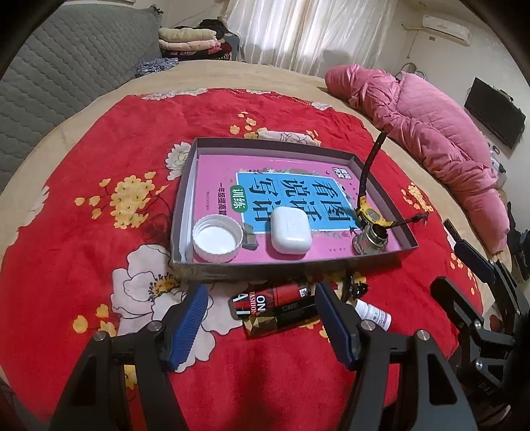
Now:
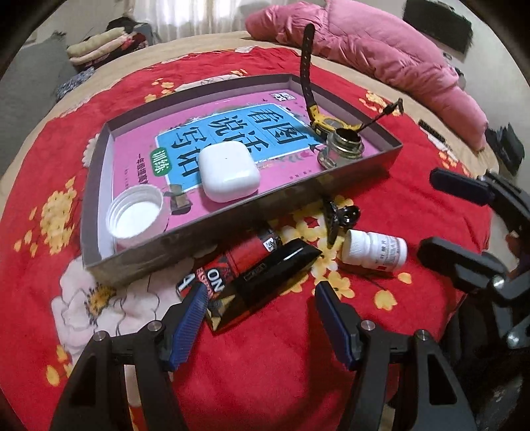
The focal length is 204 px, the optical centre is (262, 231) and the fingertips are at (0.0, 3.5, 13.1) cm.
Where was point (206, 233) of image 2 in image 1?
[266, 272]
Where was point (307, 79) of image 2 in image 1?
[367, 171]
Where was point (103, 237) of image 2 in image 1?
[182, 240]
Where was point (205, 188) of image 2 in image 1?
[272, 239]
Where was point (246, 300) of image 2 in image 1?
[278, 323]
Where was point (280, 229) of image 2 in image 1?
[312, 284]
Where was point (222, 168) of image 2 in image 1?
[289, 230]
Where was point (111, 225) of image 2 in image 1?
[195, 237]
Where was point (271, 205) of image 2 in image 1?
[314, 268]
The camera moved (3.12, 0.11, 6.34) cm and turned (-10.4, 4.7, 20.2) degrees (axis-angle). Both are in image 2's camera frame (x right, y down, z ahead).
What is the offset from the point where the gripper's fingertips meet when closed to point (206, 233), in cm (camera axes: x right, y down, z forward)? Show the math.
In image 1: (266, 272)
Lens distortion: small
Without the rotation = (266, 272) rotated by (10.4, -4.7, -20.2) degrees = (257, 234)
Shift in x = 257 - 206 = 51 px
Pixels from centre = 257 - 262 = -5 px
Depth = (focal length * move right - pixels from centre * move ahead) / shift = (204 * 3.12 - (-5) * 6.34) / 51 = (636.48 - (-31.7)) / 51 = 668.18 / 51 = 13.1 cm
Right of the camera = (x - centre x) * depth / focal length = (206 - 262) * 13.1 / 204 = -3.6 cm
Down from the camera = (y - centre y) * depth / focal length = (233 - 231) * 13.1 / 204 = 0.1 cm
Offset = (right, down, depth) - fingertips = (-3.6, 0.1, 13.1) - (0.0, 3.5, 13.1) = (-3.6, -3.4, 0.0) cm
Is that point where the fingertips would close? no
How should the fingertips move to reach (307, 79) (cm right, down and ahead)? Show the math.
In image 1: (367, 171)
Lens distortion: too large to triangulate
Estimated depth ~ 17.1 cm
Right of the camera ~ 4.9 cm
Down from the camera ~ -16.6 cm
Offset = (right, down, depth) - fingertips = (4.9, -16.6, 17.1) - (0.0, 3.5, 13.1) = (4.9, -20.1, 4.0) cm
Is that point where the fingertips would close? no
